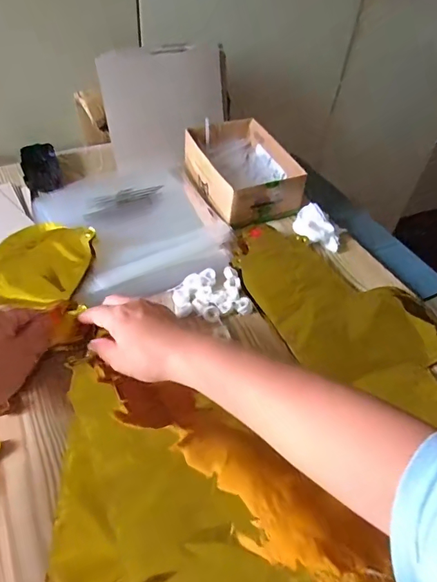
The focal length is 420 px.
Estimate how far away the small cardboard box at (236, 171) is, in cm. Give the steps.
Endpoints: (187, 173), (306, 173)
Actual span ≈ 18.2 cm
Apparent span = 306 − 187 = 119 px
Distance from the camera = focal length × actual span / apparent span = 420 × 18.2 / 119 = 64.2 cm
